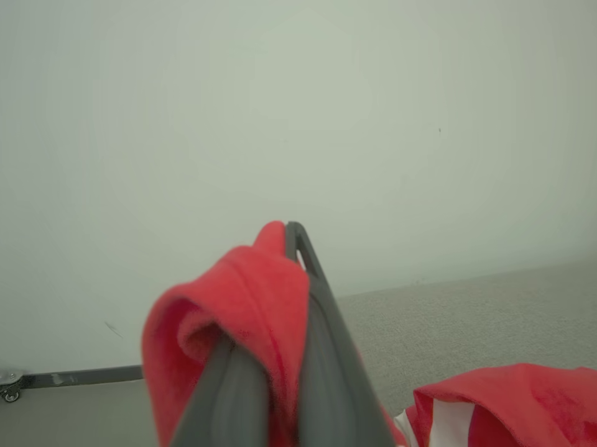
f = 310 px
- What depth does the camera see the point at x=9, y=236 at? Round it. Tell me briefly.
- The distance from the camera to the point at x=9, y=236 is 29in.
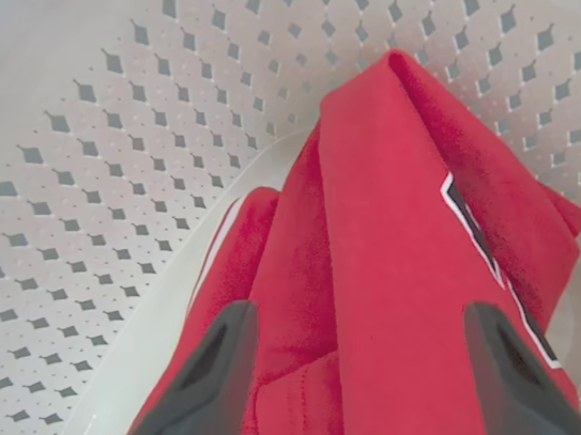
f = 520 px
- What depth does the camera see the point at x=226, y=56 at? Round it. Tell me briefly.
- The distance from the camera to the point at x=226, y=56 is 9in.
